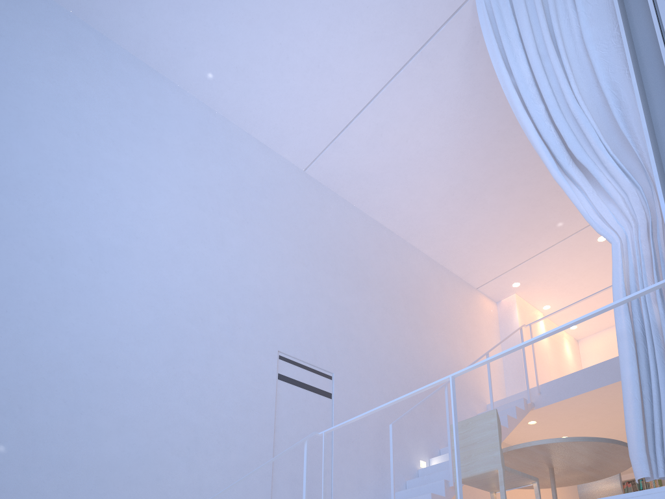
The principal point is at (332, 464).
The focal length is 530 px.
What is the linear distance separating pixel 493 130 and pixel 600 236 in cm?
126

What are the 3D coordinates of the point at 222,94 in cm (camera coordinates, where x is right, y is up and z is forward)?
(-57, 192, 277)

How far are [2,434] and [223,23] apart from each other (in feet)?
6.93

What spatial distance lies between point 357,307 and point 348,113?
100 centimetres

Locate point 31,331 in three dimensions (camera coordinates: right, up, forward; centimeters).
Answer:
(-111, 49, 197)

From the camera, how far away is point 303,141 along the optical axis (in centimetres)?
303

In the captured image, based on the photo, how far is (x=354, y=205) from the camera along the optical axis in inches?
136

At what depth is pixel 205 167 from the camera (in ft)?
8.90

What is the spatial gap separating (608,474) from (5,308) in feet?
7.92

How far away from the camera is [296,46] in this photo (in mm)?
2540

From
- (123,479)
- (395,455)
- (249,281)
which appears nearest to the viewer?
(123,479)

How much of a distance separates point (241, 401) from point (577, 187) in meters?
1.57

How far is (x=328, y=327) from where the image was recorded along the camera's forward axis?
9.94 ft

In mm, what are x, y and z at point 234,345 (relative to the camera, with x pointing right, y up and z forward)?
(-472, 568, 2564)

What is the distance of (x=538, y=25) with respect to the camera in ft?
6.57

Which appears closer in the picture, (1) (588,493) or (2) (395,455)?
(1) (588,493)

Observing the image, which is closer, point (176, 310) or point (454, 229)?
point (176, 310)

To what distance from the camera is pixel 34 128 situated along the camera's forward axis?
2168mm

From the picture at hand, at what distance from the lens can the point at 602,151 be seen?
1.64 meters

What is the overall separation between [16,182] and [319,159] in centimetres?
171

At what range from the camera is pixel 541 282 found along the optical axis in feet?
13.7

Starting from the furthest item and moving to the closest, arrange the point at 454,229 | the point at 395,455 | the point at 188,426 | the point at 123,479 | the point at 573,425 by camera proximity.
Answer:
the point at 573,425 → the point at 454,229 → the point at 395,455 → the point at 188,426 → the point at 123,479

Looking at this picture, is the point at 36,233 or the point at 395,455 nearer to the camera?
the point at 36,233
